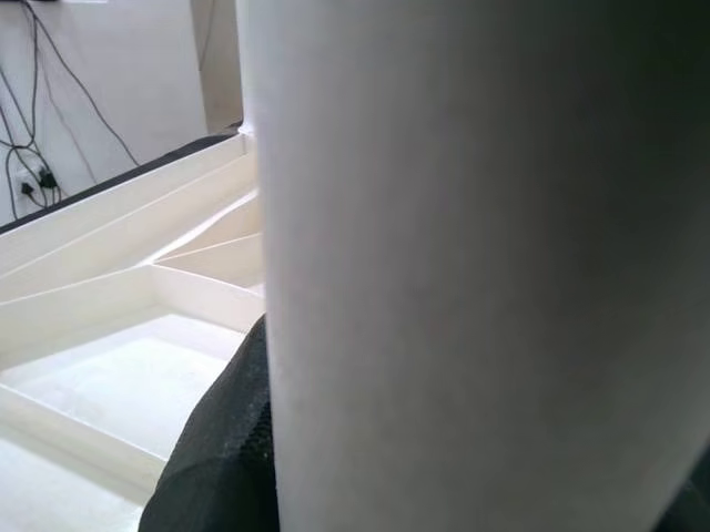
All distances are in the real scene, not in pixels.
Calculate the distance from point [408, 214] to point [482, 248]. Measured point to point, point [408, 214] and point [482, 248] are 0.8 centimeters apart.
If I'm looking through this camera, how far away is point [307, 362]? Point [307, 362] is at a depth of 5.8 centimeters.
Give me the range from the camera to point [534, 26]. From where the picture was taken, point [534, 26] is about 4.0 centimeters away.
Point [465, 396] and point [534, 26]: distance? Straight-line distance, point [465, 396] to point [534, 26]: 3.9 centimeters.
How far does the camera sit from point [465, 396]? Along the camera's viewing axis, point [465, 396] is 5.3 centimeters out.
